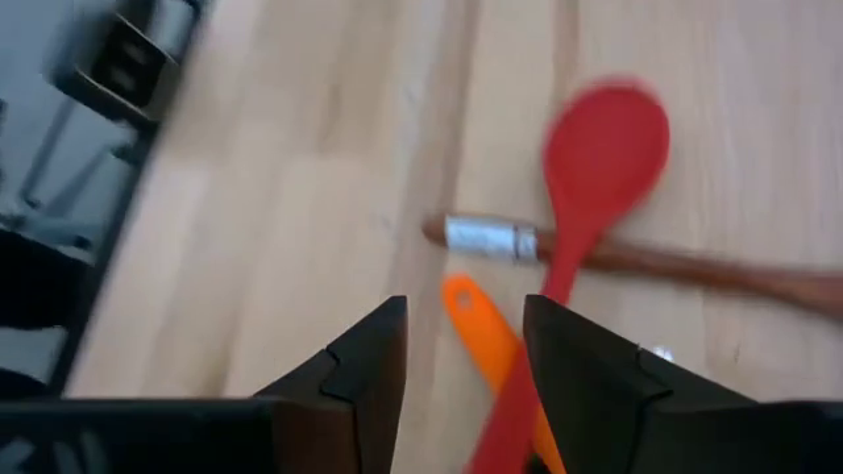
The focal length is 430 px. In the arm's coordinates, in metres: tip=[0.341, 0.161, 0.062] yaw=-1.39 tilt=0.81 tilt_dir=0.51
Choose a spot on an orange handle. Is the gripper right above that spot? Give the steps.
Orange handle: pixel (488, 335)
Where the gripper would land: (498, 344)
Error right in the image: about -0.003 m
Error up in the image: about 0.004 m
Image right, in the arm's axes = (cos(yaw), sin(yaw)) = (cos(-1.39), sin(-1.39)) = (0.180, -0.984)
Image up, in the arm's axes = (-sin(yaw), cos(yaw)) = (0.984, 0.180)
Move = error right * image right + error up * image up = -0.003 * (0.180, -0.984) + 0.004 * (0.984, 0.180) = (0.003, 0.004) m
Goal = tip + move = (0.341, 0.161) + (0.003, 0.004) = (0.344, 0.165) m
Length of the move = sqrt(0.003^2 + 0.004^2) = 0.005 m
Lined up (within 0.02 m)? 0.005 < 0.02, so yes
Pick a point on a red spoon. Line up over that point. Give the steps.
Red spoon: pixel (610, 136)
Where the gripper would land: (498, 344)
Error right in the image: about 0.049 m
Error up in the image: about 0.073 m
Image right, in the arm's axes = (cos(yaw), sin(yaw)) = (cos(-1.39), sin(-1.39)) = (0.180, -0.984)
Image up, in the arm's axes = (-sin(yaw), cos(yaw)) = (0.984, 0.180)
Move = error right * image right + error up * image up = 0.049 * (0.180, -0.984) + 0.073 * (0.984, 0.180) = (0.081, -0.035) m
Goal = tip + move = (0.341, 0.161) + (0.081, -0.035) = (0.422, 0.126) m
Length of the move = sqrt(0.081^2 + (-0.035)^2) = 0.088 m
Lined up to begin with (within 0.02 m)? 0.088 >= 0.02, so no
